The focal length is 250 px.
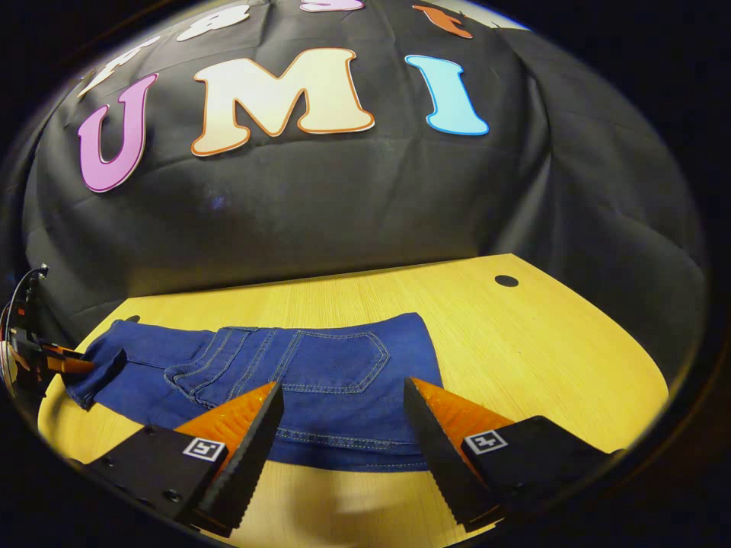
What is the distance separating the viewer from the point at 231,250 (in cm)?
47.5

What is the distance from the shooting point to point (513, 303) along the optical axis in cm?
39.3

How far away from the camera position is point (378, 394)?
215 millimetres

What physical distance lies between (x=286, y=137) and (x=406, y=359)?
1.555 ft

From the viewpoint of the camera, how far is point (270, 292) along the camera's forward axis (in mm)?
492

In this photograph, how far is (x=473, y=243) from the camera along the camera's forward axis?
580mm

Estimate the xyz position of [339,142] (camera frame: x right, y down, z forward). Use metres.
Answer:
(-0.043, -0.294, 0.411)

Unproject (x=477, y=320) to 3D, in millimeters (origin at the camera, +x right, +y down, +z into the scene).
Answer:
(185, 83, 361)

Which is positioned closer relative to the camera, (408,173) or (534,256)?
(408,173)

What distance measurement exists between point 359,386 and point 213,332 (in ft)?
0.844

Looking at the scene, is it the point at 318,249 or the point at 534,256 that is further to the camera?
the point at 534,256

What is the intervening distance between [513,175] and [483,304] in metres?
0.418

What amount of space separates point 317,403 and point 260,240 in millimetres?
398

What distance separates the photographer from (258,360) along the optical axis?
0.839ft

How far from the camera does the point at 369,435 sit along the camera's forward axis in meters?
0.166

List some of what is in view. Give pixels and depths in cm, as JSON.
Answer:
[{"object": "jeans", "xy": [335, 365], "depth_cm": 25.4}]

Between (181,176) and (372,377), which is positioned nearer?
(372,377)

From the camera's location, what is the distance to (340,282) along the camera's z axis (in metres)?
0.517
